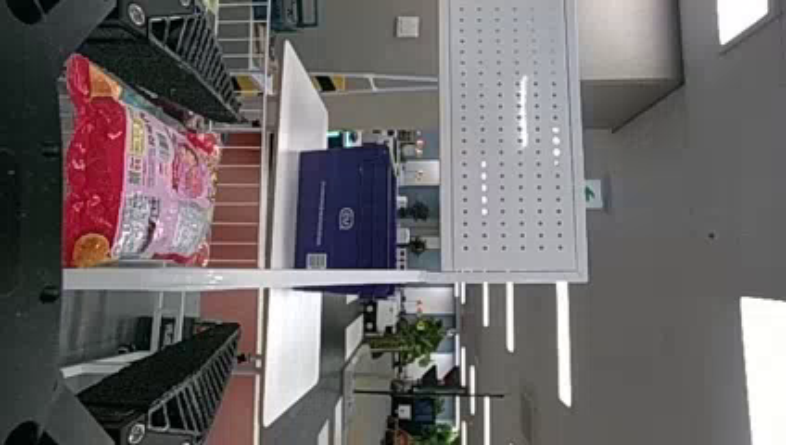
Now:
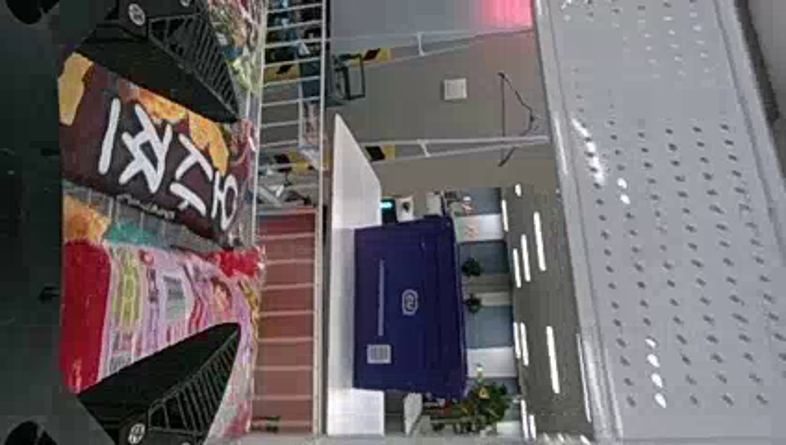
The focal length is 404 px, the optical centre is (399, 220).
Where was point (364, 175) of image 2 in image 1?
[312, 104]
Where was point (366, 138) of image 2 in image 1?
[316, 67]
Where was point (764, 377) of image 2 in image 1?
[546, 234]
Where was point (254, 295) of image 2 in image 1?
[212, 166]
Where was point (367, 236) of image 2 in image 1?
[312, 158]
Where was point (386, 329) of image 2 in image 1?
[324, 239]
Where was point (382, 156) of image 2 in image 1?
[332, 87]
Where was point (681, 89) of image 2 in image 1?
[531, 42]
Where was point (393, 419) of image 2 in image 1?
[335, 345]
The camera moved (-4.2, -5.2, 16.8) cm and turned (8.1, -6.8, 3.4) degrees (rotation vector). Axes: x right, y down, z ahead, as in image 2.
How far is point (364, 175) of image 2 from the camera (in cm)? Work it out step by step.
Same point in image 1: (312, 104)
Lens distortion: small
Without the rotation = (312, 104) rotated by (-8.1, 6.8, -3.4) degrees = (358, 169)
Disparity in x = 358 - 364 = -6 px, too small to triangulate
Depth ≈ 151.9 cm
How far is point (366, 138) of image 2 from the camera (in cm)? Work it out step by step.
Same point in image 1: (316, 67)
Lens distortion: small
Without the rotation = (316, 67) rotated by (-8.1, 6.8, -3.4) degrees = (361, 135)
Disparity in x = 361 - 366 = -5 px, too small to triangulate
Depth ≈ 234.5 cm
